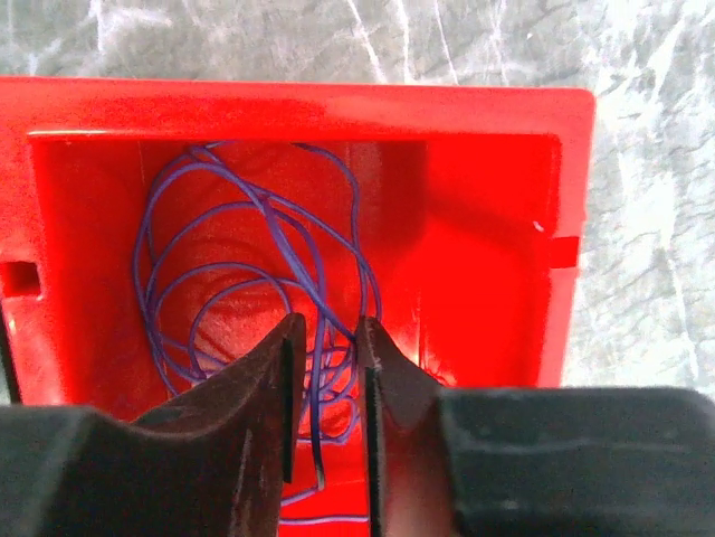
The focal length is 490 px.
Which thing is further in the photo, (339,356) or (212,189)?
(339,356)

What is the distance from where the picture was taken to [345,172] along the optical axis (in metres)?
0.169

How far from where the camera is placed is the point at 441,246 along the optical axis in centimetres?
16.7

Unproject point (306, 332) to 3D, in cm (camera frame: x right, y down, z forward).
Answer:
(-1.9, 2.3, 17.7)

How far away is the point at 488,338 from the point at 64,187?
110 mm

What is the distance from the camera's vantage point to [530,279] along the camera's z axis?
11.6 cm

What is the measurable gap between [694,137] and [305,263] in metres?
0.165

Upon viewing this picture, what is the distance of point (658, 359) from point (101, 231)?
9.25 inches

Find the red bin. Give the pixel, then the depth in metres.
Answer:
(270, 105), 0.088 metres

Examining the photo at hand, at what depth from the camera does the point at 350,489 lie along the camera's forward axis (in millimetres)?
202

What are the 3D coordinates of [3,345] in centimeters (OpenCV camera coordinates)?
(-6.7, 1.5, 9.1)

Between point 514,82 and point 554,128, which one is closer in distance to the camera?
point 554,128

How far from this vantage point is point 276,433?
0.384 feet

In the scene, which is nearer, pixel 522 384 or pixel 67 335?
pixel 67 335

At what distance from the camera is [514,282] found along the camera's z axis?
0.122 meters

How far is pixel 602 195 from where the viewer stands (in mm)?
196

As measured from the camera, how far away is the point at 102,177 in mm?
112
